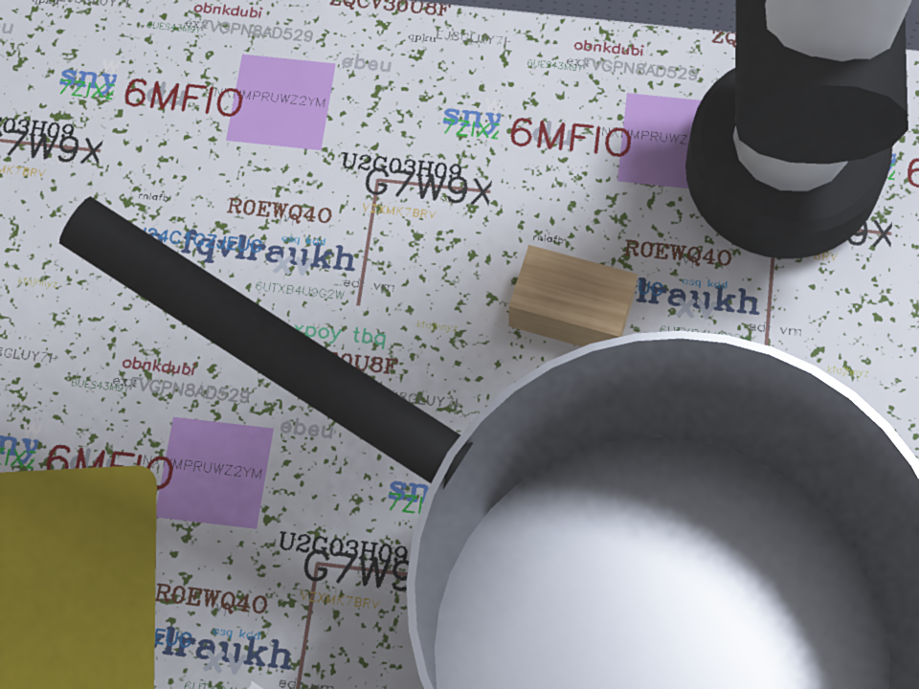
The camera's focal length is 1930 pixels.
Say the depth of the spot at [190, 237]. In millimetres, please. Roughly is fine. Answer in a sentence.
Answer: In camera coordinates, the spot at [190, 237] has a depth of 875 millimeters.
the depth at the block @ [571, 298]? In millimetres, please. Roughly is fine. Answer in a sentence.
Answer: Along the camera's viewing axis, the block @ [571, 298] is 833 millimeters out.
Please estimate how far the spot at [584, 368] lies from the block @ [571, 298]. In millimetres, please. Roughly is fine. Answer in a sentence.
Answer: From the spot at [584, 368] to the block @ [571, 298] it is 97 millimeters.
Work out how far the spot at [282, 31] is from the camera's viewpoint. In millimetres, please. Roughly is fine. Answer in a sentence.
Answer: The distance between the camera and the spot at [282, 31] comes out to 912 millimeters.
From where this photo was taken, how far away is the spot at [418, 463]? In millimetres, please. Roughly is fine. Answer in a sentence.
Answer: The distance from the camera to the spot at [418, 463] is 717 millimeters.
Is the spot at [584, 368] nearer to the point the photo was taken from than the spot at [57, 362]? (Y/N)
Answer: Y
